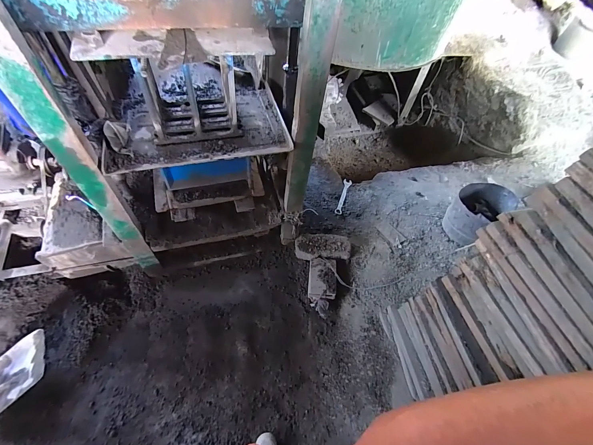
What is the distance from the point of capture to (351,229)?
167.8 cm

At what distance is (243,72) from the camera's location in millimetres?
1314

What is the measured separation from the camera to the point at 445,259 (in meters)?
1.50

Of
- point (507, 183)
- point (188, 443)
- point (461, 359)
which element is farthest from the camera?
point (507, 183)

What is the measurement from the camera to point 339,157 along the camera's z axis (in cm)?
271.1

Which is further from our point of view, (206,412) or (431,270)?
(431,270)

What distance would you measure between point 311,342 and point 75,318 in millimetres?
1097

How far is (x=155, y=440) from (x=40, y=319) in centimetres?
76.7

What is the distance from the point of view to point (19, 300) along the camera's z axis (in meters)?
1.29

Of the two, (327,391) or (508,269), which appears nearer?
(508,269)

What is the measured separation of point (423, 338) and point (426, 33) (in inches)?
80.19

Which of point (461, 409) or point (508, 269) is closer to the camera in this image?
point (461, 409)

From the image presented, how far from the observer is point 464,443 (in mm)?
191

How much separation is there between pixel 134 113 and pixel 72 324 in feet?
3.29

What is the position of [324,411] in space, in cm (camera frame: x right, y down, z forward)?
(11.8, 79.8, 117.9)

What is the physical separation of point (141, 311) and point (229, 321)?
1.407ft

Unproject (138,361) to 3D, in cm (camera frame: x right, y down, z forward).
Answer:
(-69.4, 61.3, 122.7)

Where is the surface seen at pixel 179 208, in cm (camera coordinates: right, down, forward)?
(-49.8, -5.9, 118.4)

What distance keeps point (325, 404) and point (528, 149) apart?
2.42m

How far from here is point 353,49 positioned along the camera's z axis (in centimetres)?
196.9

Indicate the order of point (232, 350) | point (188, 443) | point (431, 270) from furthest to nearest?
point (431, 270) → point (232, 350) → point (188, 443)

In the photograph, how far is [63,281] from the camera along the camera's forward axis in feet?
4.45

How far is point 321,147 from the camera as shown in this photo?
6.622 feet
